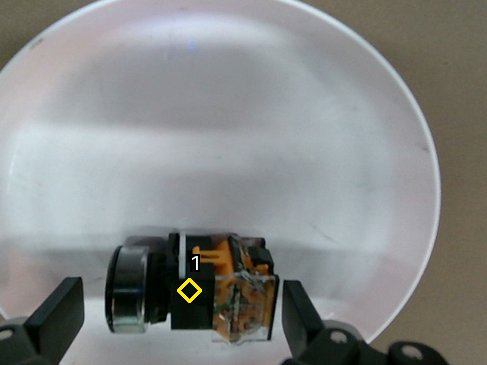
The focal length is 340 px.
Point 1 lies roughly 38 millimetres from the fingertips.
